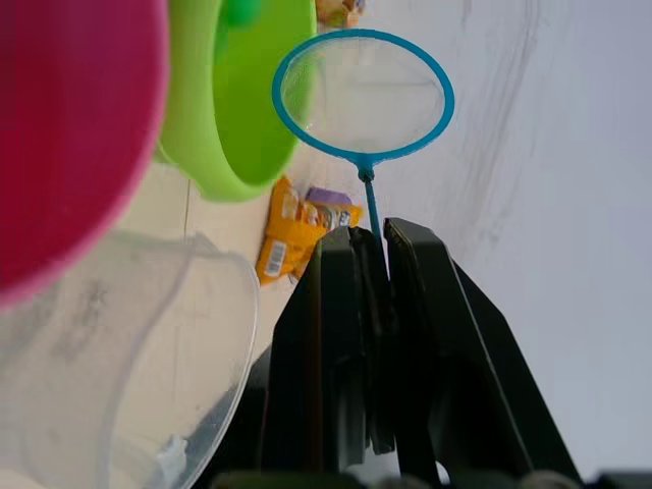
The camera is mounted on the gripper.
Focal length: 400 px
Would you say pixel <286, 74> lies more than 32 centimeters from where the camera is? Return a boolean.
False
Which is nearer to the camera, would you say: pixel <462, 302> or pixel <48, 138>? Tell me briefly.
Pixel <462, 302> is closer.
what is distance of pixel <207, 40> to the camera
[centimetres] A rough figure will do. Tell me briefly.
Roughly 14 centimeters.
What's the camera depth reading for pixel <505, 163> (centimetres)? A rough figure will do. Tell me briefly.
65 centimeters, roughly.
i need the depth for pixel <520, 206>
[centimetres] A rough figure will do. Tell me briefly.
Approximately 65 centimeters.
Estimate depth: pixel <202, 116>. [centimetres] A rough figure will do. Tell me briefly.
Close to 16 centimeters.
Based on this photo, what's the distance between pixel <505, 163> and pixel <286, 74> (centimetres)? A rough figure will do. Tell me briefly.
I'd say 57 centimeters.
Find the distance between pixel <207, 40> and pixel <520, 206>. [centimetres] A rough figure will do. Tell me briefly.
I'd say 63 centimeters.
